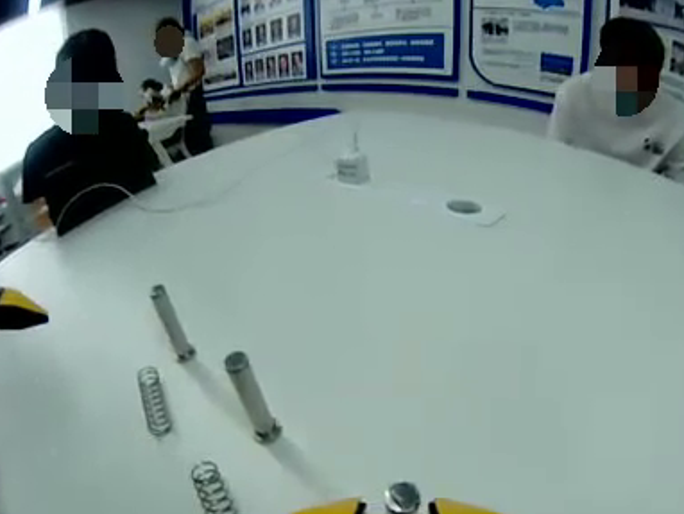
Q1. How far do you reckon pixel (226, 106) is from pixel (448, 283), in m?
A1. 4.260 meters

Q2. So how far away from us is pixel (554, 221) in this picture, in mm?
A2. 394 millimeters

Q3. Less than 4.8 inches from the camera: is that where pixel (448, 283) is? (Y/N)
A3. N

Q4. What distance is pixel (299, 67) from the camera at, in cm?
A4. 291.6 centimeters

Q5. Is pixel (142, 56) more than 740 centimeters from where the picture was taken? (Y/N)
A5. N

